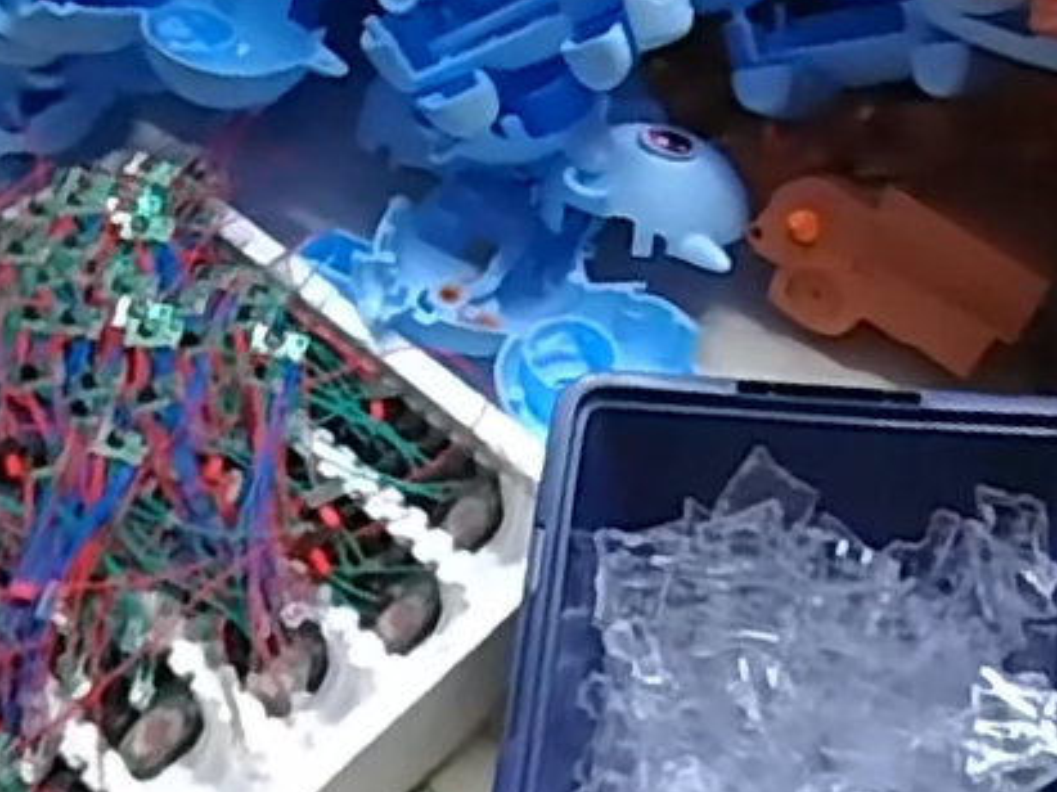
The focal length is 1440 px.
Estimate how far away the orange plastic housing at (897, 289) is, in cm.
48.5
